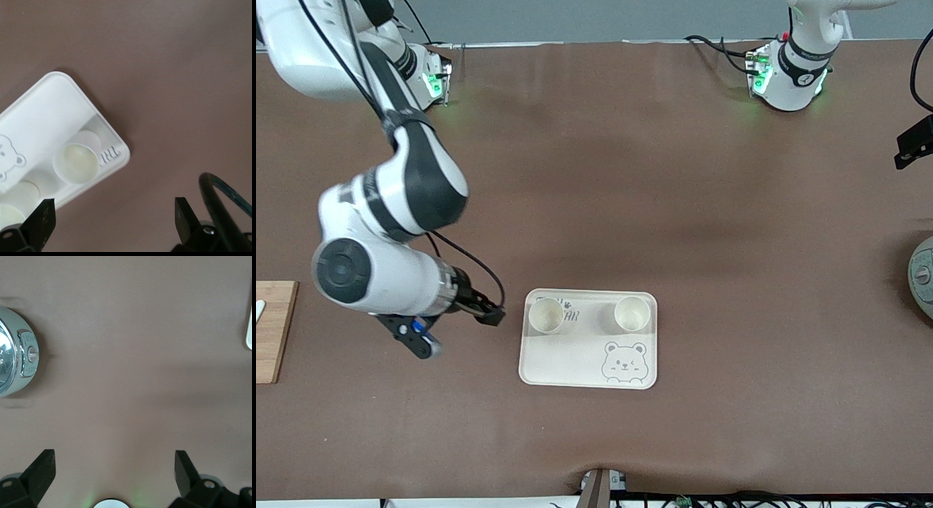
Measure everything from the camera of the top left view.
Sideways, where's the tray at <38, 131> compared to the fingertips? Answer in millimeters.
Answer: Left 158 mm.
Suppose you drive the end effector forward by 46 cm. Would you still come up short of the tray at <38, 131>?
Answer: No.
